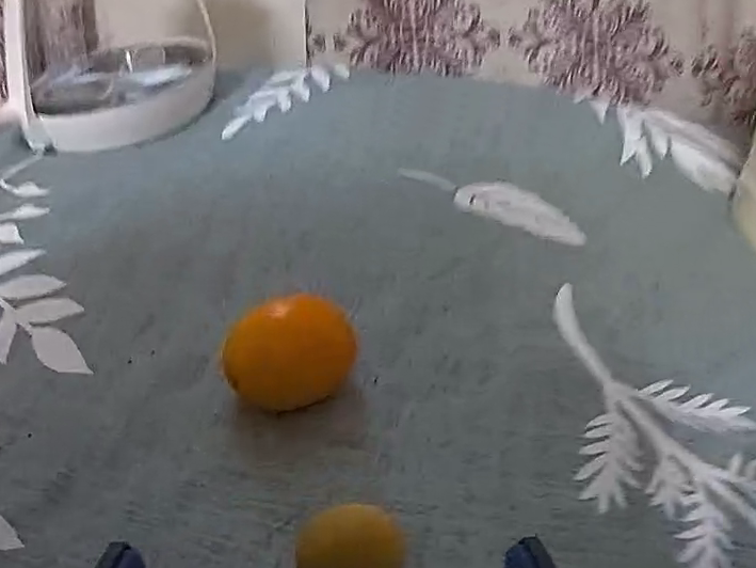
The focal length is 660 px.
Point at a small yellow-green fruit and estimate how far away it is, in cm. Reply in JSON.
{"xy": [351, 550], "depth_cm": 16.1}
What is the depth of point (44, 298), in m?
0.277
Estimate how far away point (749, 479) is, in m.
0.185
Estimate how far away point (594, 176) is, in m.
0.347
